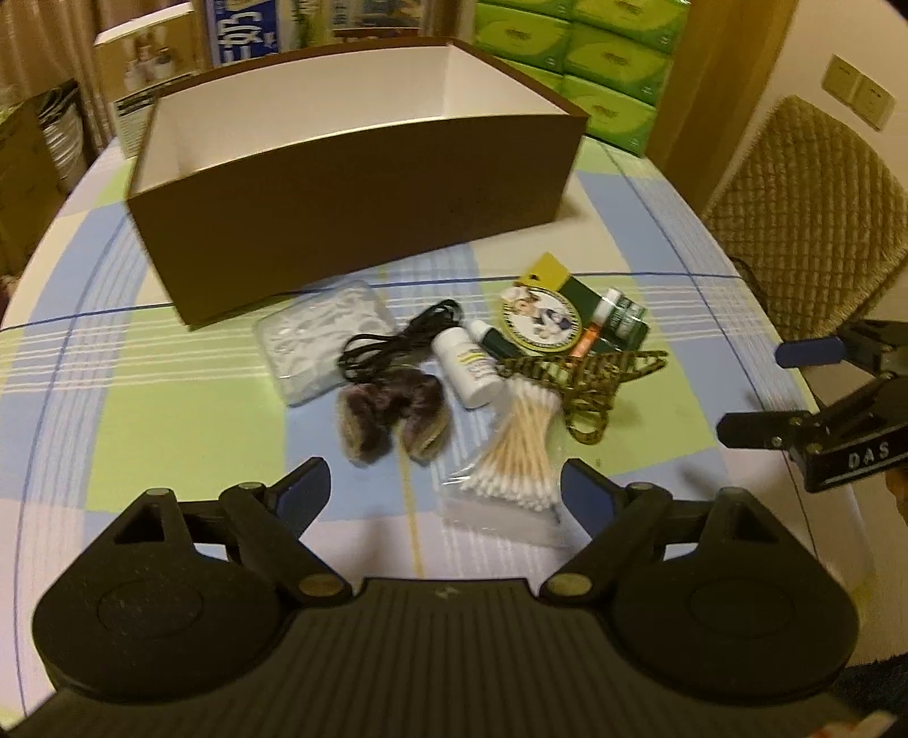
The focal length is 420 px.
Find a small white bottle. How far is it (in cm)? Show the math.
Position in the image: (474, 377)
Opposite edges: (446, 329), (488, 402)
Apparent span = √((488 - 446)² + (402 - 329)²) = 84 px
Physical span ≈ 5.2 cm
Depth = focal length × physical span / apparent span = 420 × 5.2 / 84 = 26.0 cm
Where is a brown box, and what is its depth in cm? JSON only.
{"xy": [282, 172], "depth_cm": 21.7}
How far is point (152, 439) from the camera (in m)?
0.222
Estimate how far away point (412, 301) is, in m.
0.309
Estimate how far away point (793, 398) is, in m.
0.291
